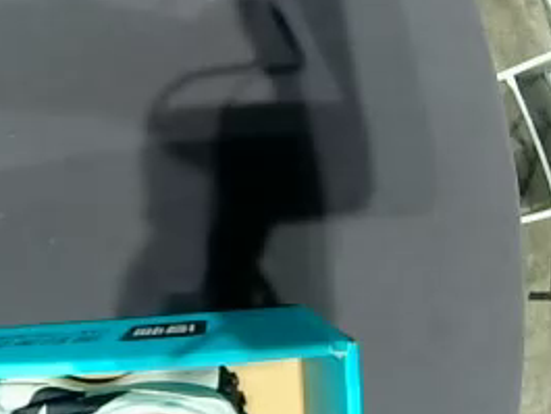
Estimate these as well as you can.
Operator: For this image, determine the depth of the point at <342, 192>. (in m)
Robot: Roughly 0.379m.
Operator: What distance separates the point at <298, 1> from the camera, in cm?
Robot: It's roughly 39.3cm from the lens.
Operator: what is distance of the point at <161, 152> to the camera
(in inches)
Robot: The depth is 14.3in.
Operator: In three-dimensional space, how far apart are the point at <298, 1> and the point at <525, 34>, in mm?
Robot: I'd say 1402mm.
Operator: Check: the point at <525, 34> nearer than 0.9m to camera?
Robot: nope
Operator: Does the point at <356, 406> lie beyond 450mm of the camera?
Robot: nope
